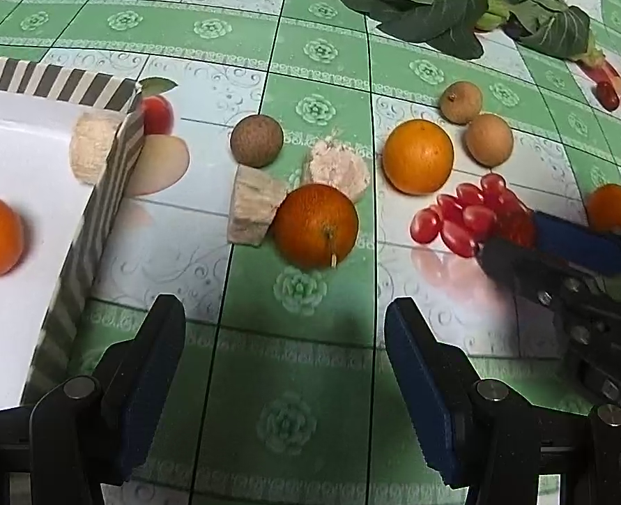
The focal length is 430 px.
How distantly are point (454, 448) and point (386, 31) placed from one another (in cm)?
26.4

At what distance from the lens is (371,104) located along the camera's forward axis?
0.727ft

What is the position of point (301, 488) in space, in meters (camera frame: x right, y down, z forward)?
(-0.002, 0.080, 0.129)

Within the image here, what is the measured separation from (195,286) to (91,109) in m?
0.088

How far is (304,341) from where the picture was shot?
0.155 meters

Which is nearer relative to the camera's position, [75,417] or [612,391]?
[75,417]

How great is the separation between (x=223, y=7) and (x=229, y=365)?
0.730 ft

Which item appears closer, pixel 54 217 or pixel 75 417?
pixel 75 417

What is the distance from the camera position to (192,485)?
122 millimetres

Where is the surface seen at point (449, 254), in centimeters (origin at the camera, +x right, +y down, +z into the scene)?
(6.2, 0.2, 18.5)

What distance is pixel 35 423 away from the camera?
0.063 metres

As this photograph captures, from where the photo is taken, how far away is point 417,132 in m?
0.177

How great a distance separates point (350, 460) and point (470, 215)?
4.89 inches

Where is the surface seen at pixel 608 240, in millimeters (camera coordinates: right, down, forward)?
(132, -1, 157)

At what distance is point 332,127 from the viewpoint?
0.207 m

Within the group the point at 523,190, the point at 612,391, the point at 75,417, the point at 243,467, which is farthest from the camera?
the point at 523,190

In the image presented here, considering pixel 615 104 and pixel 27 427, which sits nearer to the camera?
pixel 27 427

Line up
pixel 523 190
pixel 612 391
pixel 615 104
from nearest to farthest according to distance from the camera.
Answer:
pixel 612 391, pixel 523 190, pixel 615 104

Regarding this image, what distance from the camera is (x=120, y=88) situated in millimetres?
151

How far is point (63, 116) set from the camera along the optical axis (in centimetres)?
16.0

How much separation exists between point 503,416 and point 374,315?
0.306ft

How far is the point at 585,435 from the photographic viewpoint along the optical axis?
0.231 ft

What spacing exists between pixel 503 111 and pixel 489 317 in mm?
142
